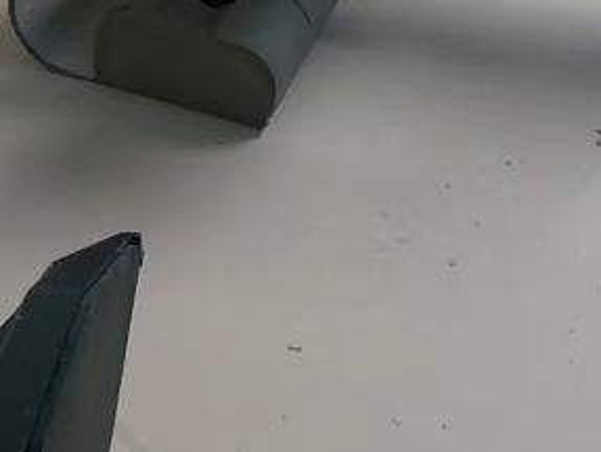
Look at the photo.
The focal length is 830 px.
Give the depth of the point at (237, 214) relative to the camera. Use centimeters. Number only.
23.6
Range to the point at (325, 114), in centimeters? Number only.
27.4
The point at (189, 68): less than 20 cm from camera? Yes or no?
no
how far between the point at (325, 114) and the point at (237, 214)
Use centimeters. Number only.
5.7
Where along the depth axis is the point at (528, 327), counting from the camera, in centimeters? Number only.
22.1
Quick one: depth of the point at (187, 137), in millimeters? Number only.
257
